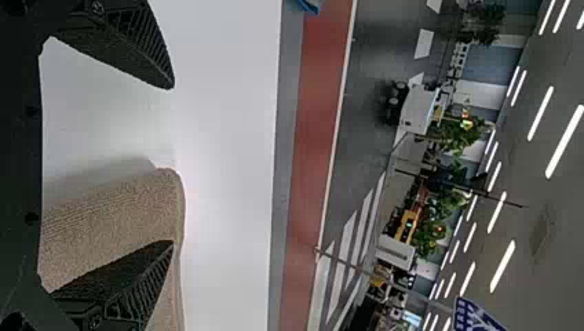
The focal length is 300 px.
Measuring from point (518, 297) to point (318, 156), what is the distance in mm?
4502

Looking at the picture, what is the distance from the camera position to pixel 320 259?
13.116 ft

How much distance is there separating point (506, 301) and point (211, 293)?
6553mm

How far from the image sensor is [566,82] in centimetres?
589.0

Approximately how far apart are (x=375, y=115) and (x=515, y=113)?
8069 mm

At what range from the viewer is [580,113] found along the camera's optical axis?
4.671 metres

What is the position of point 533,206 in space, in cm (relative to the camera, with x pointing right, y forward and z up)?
(444.9, 543.6, -77.2)

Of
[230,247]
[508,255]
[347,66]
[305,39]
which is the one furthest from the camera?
[508,255]

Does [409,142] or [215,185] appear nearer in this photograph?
[215,185]

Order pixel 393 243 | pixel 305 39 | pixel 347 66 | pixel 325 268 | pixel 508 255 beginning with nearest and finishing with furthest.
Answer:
pixel 305 39, pixel 347 66, pixel 325 268, pixel 508 255, pixel 393 243

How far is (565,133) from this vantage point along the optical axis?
502.4cm

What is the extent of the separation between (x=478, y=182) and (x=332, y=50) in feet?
16.275

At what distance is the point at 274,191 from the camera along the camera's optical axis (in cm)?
229.8

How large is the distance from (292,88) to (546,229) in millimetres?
4918

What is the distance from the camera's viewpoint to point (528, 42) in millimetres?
11512

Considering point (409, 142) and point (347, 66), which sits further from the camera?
point (409, 142)

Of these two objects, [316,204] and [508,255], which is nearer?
[316,204]

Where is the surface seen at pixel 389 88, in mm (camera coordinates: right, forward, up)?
(1571, 4824, 1220)

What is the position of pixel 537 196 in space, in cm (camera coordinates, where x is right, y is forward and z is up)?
(448.4, 538.6, -58.9)

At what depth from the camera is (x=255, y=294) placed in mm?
569

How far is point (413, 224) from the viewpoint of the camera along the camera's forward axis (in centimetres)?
887.8

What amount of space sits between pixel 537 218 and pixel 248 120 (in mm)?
6394

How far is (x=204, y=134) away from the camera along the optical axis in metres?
0.338
